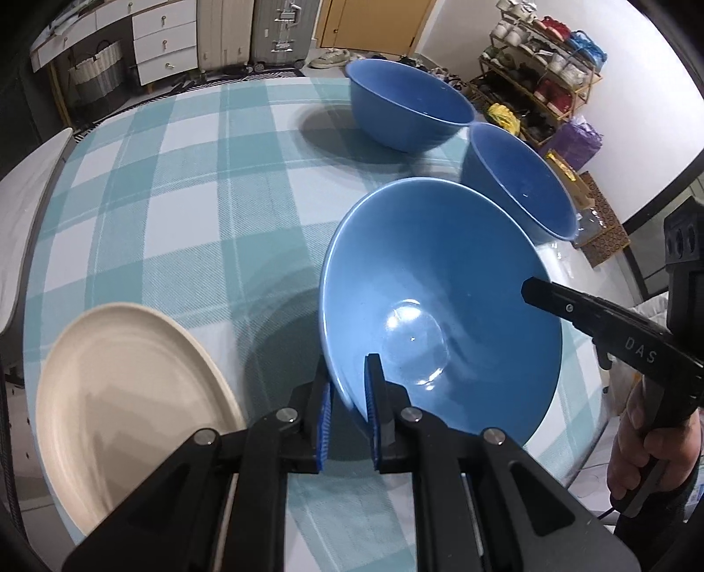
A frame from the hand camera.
Estimate the camera's range to the surface at (463,180). -> The depth is 9.9 inches.
Point to a teal-and-white checked tablecloth. -> (175,219)
